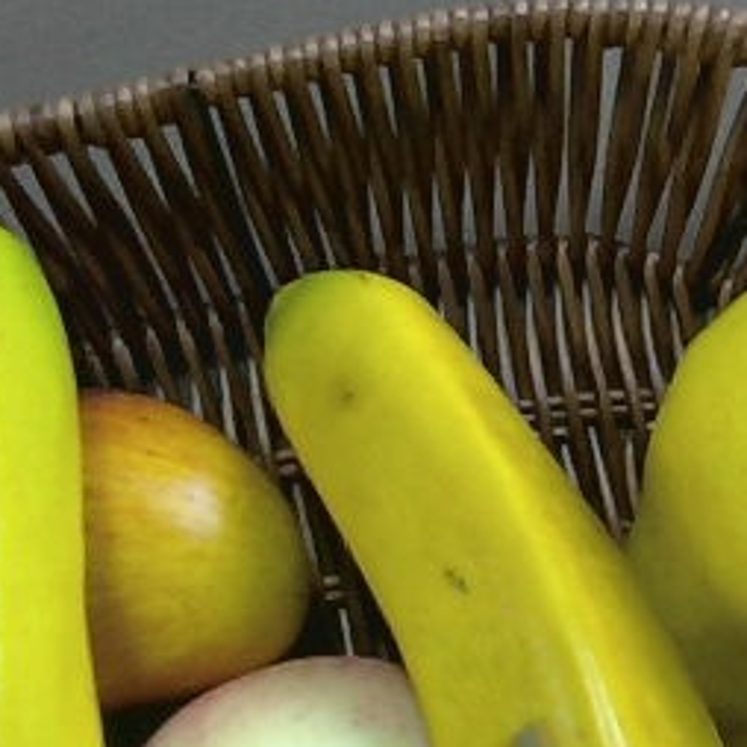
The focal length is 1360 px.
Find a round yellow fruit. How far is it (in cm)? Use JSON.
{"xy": [195, 542], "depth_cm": 21.3}
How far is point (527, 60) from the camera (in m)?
0.23
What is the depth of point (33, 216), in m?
0.24
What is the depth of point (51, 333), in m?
0.20
